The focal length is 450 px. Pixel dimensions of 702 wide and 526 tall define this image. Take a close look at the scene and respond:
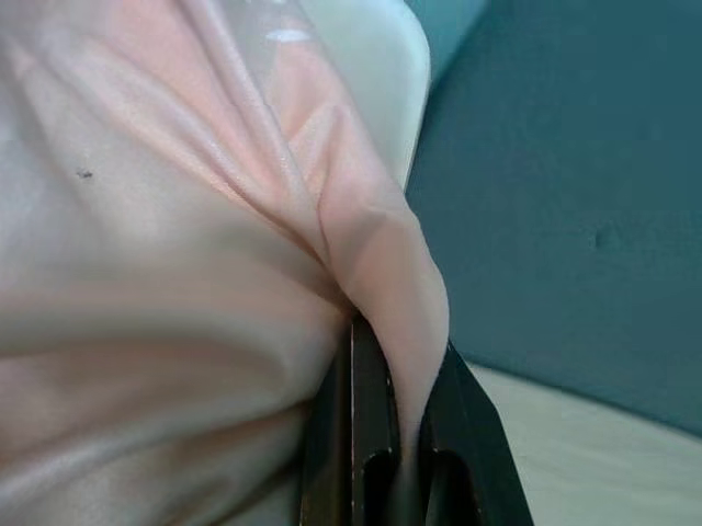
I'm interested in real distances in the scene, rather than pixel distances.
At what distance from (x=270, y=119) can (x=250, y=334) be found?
53mm

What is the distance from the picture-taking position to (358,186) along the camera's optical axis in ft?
0.320

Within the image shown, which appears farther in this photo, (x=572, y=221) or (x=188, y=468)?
(x=572, y=221)

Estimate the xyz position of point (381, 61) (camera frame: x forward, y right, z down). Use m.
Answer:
(0.370, 0.025, -0.164)

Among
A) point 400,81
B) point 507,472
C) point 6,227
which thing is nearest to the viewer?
point 507,472

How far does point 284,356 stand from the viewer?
0.081m

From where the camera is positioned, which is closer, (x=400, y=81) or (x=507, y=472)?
(x=507, y=472)

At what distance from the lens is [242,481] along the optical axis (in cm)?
7.3

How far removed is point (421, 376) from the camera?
0.237 ft

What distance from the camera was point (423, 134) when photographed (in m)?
0.382

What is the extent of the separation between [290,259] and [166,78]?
55mm

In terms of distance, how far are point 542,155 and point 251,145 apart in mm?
330

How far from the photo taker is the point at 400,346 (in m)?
0.074

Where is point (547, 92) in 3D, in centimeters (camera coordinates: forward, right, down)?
(33.7, 15.0, -12.6)

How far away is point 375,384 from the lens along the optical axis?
0.234 ft

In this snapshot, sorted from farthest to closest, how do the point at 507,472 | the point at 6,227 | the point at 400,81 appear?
the point at 400,81 > the point at 6,227 > the point at 507,472

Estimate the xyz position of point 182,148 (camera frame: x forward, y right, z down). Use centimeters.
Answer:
(10.4, -4.0, -2.6)

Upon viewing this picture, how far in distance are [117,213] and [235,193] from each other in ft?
0.083

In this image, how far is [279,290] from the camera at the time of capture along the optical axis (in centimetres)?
9.4

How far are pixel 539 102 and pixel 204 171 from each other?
1.037ft

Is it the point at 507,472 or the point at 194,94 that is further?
the point at 194,94

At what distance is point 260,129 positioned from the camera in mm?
106
